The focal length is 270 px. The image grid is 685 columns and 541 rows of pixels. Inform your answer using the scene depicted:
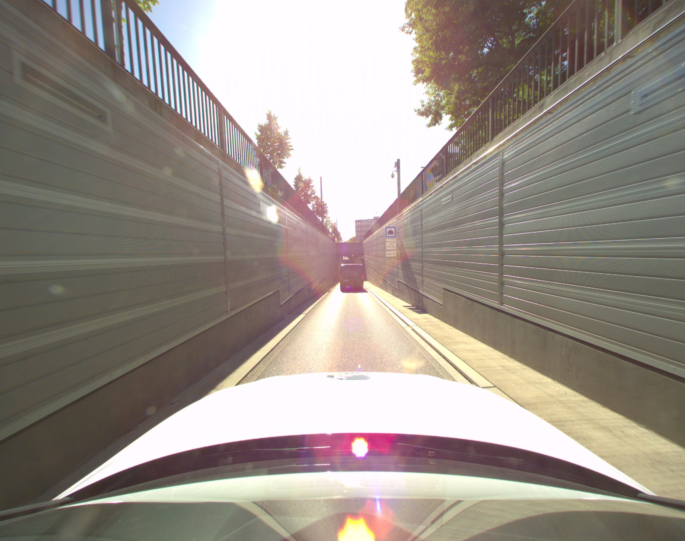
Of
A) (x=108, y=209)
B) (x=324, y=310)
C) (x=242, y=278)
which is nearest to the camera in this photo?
(x=108, y=209)

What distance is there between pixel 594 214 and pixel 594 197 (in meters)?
0.18

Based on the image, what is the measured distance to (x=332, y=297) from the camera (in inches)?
640

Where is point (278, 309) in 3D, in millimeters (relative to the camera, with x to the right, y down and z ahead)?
(-1937, 1180, 8092)

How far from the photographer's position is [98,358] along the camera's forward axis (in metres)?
2.32

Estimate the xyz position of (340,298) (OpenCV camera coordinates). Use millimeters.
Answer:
(-111, 1614, 15623)

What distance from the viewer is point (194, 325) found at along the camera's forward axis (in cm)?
375

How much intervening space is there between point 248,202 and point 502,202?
16.5ft

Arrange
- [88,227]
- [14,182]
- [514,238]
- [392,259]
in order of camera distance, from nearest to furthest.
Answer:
[14,182] < [88,227] < [514,238] < [392,259]

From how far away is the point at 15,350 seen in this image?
5.77ft

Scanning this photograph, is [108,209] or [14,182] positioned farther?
[108,209]

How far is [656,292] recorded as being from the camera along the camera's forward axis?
230cm

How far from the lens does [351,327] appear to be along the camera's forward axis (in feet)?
24.6

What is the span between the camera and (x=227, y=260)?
4.84 meters

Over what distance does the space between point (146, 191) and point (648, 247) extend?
194 inches

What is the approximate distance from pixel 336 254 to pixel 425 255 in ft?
124

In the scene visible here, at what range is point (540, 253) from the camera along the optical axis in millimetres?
3689

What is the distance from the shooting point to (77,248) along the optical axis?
2167 mm

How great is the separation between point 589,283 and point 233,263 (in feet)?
17.4

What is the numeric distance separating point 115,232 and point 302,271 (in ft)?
33.5

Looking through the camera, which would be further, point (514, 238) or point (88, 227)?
point (514, 238)

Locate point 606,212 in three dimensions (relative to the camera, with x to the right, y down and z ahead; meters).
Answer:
(2.72, -0.59, 2.73)

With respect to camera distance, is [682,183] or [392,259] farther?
[392,259]
